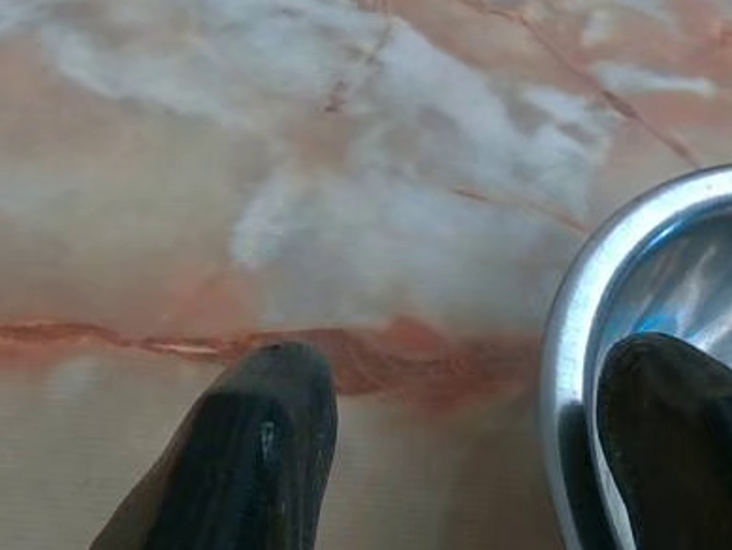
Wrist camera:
point (198,428) vs point (638,176) closest: point (198,428)
point (710,405) z distance from camera: 7.3 cm
farther from lens, point (576,500) or point (307,44): point (307,44)
